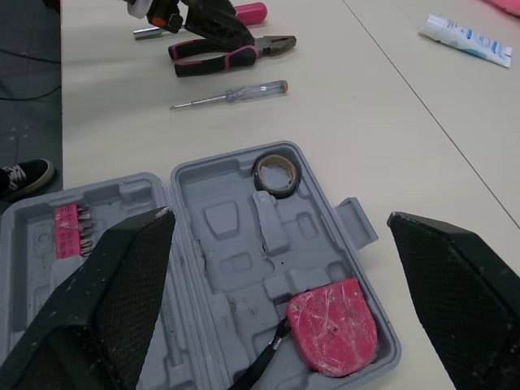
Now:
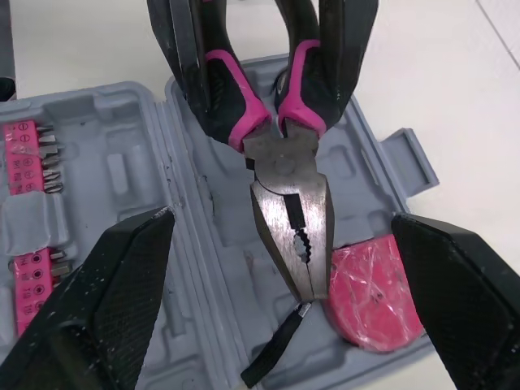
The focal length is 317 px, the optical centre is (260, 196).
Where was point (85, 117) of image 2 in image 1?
[112, 199]
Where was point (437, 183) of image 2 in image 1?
[377, 238]
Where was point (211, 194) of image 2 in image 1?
[204, 254]
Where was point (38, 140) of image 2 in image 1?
[78, 217]
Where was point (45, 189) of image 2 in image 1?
[81, 254]
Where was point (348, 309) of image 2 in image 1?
[309, 340]
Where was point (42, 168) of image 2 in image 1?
[80, 238]
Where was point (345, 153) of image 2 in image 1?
[310, 218]
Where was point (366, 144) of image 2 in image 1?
[324, 210]
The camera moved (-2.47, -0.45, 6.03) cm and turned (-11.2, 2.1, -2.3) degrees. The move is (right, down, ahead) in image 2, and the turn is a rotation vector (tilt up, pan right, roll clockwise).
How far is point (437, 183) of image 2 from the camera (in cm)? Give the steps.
Match in image 1: (377, 238)
Lens distortion: small
With the camera's turn undone = (377, 238) rotated by (11.2, -2.1, 2.3) degrees = (363, 180)
Disparity in x = 363 − 437 = -74 px
Pixels from centre = 363 − 260 = 103 px
Depth = (focal length × move right − pixels from centre × move ahead) / disparity = (317 × (-2.47) − 103 × 6.03) / (-74) = (-782.99 − 621.09) / (-74) = -1404.08 / (-74) = 19.0 cm
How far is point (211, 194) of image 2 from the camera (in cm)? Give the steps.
Match in image 1: (204, 254)
Lens distortion: small
With the camera's turn undone = (204, 254) rotated by (11.2, -2.1, 2.3) degrees = (192, 189)
Disparity in x = 192 − 211 = -19 px
Pixels from centre = 192 − 260 = -68 px
Depth = (focal length × move right − pixels from centre × move ahead) / disparity = (317 × (-2.47) − (-68) × 6.03) / (-19) = (-782.99 − (-410.04)) / (-19) = -372.95 / (-19) = 19.6 cm
